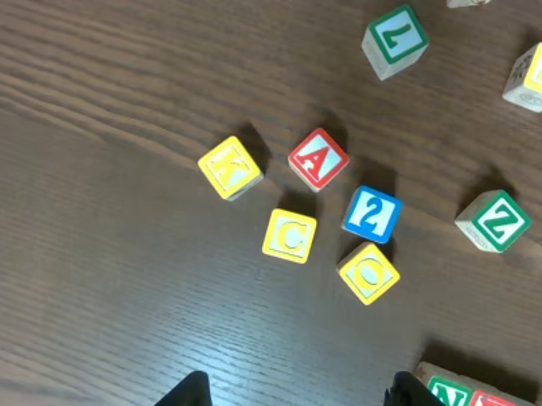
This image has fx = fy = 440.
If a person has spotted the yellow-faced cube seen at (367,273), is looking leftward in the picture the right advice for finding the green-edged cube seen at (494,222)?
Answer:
No.
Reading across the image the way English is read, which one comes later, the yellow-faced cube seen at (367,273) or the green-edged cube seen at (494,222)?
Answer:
The green-edged cube.
